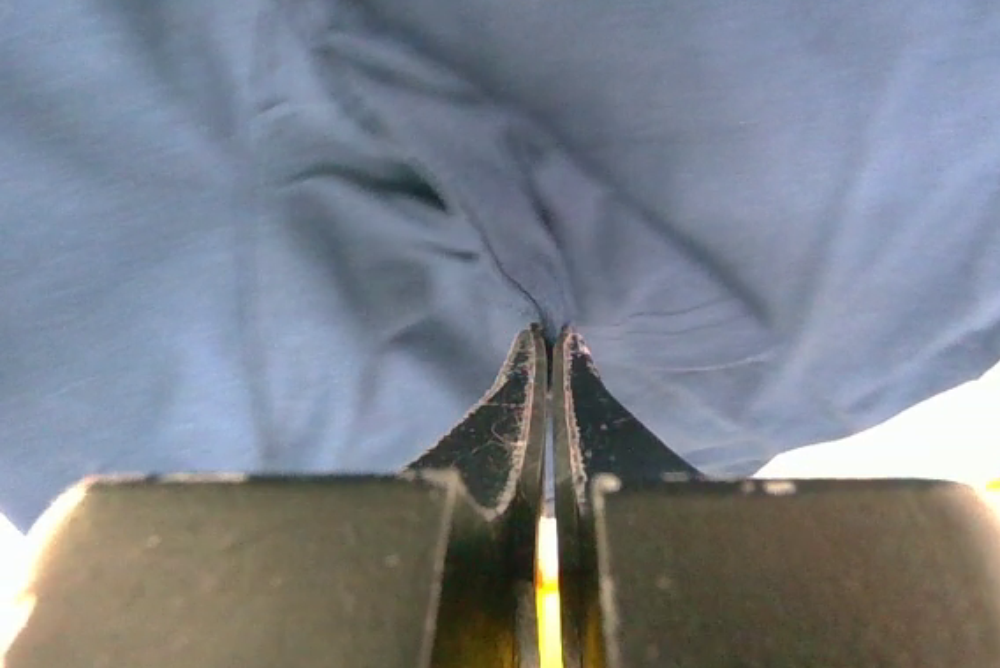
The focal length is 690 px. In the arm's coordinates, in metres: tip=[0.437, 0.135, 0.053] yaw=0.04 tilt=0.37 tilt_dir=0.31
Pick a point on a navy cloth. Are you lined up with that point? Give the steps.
Navy cloth: pixel (745, 103)
Going straight down, the gripper lands at: (507, 251)
Error right in the picture: about 0.064 m
Error up in the picture: about 0.026 m
Picture right, in the arm's axes = (cos(yaw), sin(yaw)) = (cos(0.04), sin(0.04)) = (0.999, 0.040)
Picture up, in the arm's axes = (-sin(yaw), cos(yaw)) = (-0.040, 0.999)
Move = error right * picture right + error up * picture up = 0.064 * (0.999, 0.040) + 0.026 * (-0.040, 0.999) = (0.063, 0.029) m
New position = tip + move = (0.437, 0.135) + (0.063, 0.029) = (0.500, 0.164) m
Distance to move = sqrt(0.063^2 + 0.029^2) = 0.069 m
Lined up (within 0.02 m)? 0.069 >= 0.02, so no
